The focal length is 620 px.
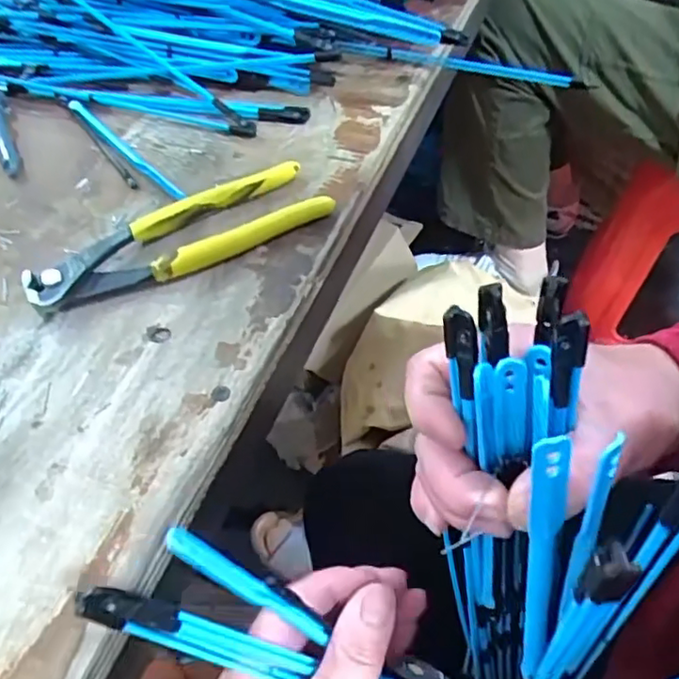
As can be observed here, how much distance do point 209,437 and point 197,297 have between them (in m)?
0.085

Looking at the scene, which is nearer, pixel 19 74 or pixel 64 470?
pixel 64 470

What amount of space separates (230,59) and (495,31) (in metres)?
0.395

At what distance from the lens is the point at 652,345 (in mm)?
257

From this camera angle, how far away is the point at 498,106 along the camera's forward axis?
71.9cm

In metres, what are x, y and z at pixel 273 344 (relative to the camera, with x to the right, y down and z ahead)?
(-0.032, 0.003, 0.302)

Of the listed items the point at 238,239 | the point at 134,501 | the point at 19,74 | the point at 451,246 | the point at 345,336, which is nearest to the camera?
the point at 134,501

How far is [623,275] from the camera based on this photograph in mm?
936

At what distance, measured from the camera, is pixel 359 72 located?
453mm

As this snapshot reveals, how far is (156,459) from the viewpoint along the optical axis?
266 mm

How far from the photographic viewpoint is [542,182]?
882 mm

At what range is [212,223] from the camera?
0.367m

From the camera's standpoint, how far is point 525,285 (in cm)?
102.6

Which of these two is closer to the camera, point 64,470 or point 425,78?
point 64,470

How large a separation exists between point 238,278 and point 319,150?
12.2 centimetres

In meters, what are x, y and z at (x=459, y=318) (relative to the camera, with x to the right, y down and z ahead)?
(0.038, -0.007, 0.195)

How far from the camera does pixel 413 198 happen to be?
959 millimetres

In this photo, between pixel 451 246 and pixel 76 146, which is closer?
pixel 76 146

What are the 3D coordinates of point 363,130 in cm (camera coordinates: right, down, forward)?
(1.6, -13.7, 40.6)

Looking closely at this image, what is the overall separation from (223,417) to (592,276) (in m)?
0.837

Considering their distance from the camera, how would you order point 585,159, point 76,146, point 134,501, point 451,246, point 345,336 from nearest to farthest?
point 134,501 → point 76,146 → point 345,336 → point 451,246 → point 585,159

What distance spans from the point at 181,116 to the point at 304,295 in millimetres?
194

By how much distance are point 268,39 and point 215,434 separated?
30.1 centimetres
